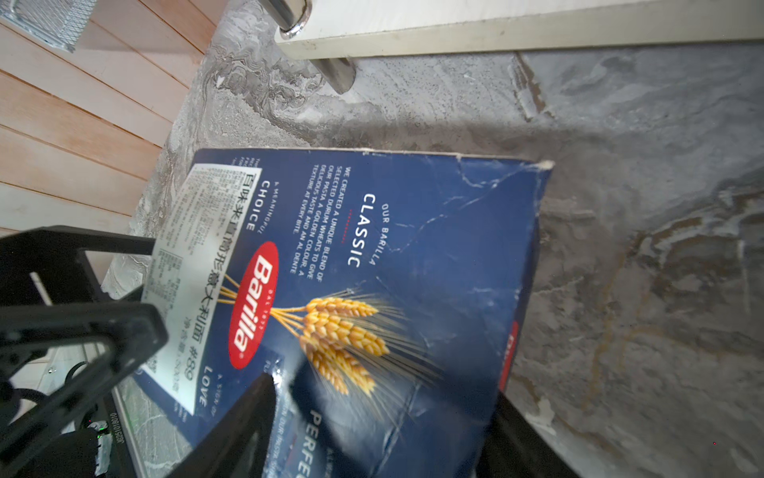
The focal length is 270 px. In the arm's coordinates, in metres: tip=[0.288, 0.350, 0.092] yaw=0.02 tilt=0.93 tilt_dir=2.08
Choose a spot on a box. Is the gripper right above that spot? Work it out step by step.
Box: pixel (372, 269)
Spot straight below the gripper: (368, 388)
Gap right in the picture ≈ 0.008 m
Gap up in the picture ≈ 0.037 m
Picture right, in the arm's axes = (cos(yaw), sin(yaw)) = (cos(0.02), sin(0.02)) = (1.000, 0.020)
Picture up, in the arm's axes = (-sin(yaw), cos(yaw)) = (-0.020, 1.000)
Move = gap right · picture right + gap up · picture up = 0.008 · (1.000, 0.020) + 0.037 · (-0.020, 1.000) = (0.007, 0.037) m
Goal = tip + move = (0.288, 0.350) + (0.007, 0.037) = (0.295, 0.387) m
Length of the move = √(0.007² + 0.037²) = 0.038 m
Lined up (within 0.02 m)? 0.038 ≥ 0.02, so no
